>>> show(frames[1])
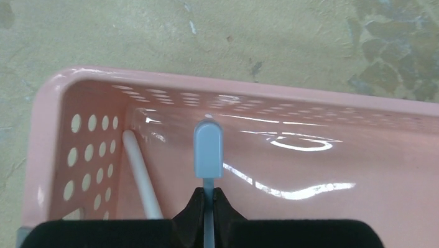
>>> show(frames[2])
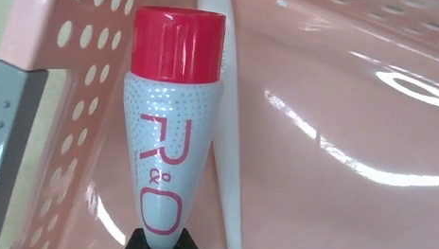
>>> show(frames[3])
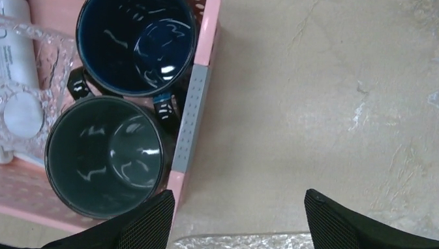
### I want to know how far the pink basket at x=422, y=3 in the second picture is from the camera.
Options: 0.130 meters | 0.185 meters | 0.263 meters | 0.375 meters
0.130 meters

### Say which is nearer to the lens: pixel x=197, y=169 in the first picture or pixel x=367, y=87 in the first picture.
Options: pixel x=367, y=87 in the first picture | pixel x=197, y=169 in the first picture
pixel x=197, y=169 in the first picture

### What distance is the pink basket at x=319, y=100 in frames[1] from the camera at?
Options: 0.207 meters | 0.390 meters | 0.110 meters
0.110 meters

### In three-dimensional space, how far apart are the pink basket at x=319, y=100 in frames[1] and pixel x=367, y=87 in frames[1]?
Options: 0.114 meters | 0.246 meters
0.114 meters

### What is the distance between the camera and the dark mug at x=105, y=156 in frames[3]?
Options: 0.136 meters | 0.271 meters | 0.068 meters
0.271 meters

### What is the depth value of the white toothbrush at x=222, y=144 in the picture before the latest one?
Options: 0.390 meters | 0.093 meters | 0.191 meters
0.191 meters

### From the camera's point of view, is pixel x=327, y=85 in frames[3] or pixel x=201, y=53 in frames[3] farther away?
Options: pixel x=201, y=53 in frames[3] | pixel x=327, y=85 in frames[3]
pixel x=327, y=85 in frames[3]

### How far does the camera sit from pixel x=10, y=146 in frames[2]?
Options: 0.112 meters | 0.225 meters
0.112 meters

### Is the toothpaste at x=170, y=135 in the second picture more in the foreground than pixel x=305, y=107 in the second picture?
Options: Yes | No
Yes

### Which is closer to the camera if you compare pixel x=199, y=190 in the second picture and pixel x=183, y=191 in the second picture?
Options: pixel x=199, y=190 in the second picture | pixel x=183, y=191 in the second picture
pixel x=183, y=191 in the second picture

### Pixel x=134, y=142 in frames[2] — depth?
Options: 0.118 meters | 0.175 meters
0.118 meters

